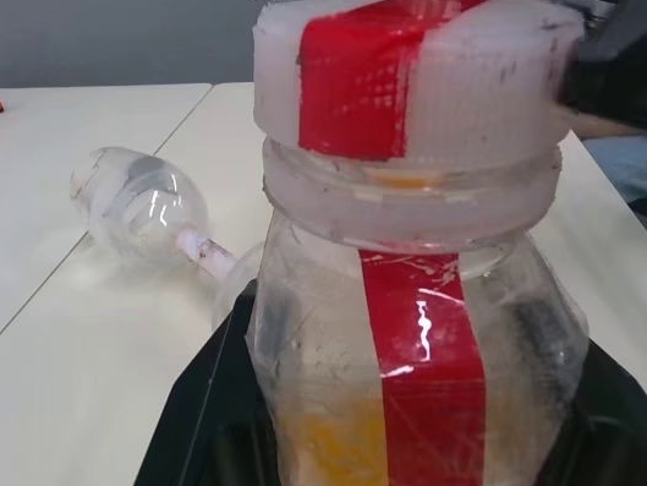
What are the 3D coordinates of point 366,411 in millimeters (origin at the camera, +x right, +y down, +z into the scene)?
(5, 20, 57)

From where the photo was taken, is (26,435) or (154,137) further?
(154,137)

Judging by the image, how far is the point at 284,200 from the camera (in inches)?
2.47

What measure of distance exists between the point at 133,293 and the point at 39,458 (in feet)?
0.35

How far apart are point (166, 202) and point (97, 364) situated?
0.308 ft

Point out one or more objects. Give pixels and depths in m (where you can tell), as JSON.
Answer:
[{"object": "wine glass", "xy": [147, 206]}, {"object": "bottle", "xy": [423, 348], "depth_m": 0.055}]

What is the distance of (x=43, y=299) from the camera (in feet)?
1.00

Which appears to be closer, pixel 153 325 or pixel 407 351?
pixel 407 351

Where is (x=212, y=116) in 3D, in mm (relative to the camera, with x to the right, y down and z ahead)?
(-121, -139, 534)

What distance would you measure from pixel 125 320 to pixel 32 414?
0.07m

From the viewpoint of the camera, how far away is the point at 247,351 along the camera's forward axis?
0.07 meters

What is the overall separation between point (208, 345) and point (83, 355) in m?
0.23

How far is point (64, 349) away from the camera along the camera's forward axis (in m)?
0.27

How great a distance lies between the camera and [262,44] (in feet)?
0.20

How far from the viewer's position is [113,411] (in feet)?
0.77

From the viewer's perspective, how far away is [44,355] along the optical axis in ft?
0.88

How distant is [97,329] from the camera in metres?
0.28

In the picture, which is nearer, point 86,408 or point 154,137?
point 86,408
